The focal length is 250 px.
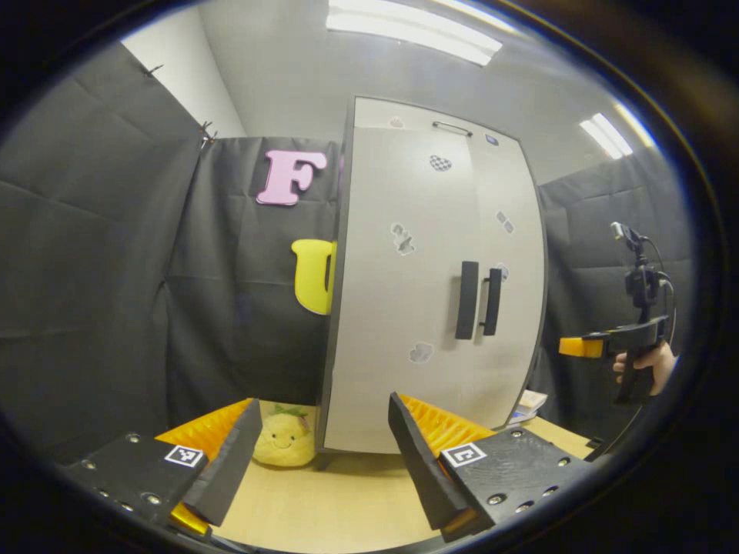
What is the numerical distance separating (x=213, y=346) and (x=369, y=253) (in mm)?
849

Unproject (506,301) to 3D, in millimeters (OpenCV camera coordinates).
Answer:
(329, 62, 516)

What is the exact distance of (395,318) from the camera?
1.457ft

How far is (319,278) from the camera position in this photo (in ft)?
3.155

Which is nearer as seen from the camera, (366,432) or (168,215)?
(366,432)

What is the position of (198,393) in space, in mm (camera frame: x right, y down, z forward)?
(-748, 615, 795)

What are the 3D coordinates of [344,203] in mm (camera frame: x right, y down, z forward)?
(-47, -170, 478)

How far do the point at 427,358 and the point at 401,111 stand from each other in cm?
69.2

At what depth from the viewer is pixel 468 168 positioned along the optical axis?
50.2 centimetres

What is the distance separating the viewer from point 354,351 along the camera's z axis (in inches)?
17.19

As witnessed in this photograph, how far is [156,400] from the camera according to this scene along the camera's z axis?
1.941ft

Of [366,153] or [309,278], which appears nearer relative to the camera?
[366,153]

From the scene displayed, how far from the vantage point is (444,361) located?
1.517ft

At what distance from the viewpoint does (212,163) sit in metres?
0.916

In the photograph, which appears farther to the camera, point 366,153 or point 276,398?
point 276,398

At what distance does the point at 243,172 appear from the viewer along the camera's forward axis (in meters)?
0.962

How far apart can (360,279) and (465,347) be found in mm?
277

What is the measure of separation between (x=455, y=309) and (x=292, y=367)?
0.762 meters

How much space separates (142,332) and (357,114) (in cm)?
109.0

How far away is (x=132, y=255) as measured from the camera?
0.564 m

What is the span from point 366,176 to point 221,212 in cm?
78.0
